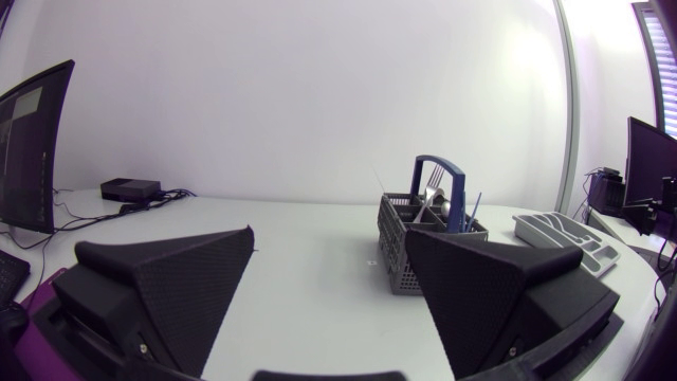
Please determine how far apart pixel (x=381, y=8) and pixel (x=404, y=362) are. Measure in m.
Roughly 0.965m

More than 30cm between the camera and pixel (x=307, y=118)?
Yep

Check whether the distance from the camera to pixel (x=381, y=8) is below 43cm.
Nope

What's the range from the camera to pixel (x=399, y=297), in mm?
Roughly 339mm

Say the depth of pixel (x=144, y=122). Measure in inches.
Roughly 27.8in

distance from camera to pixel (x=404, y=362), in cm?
Roughly 20.8cm

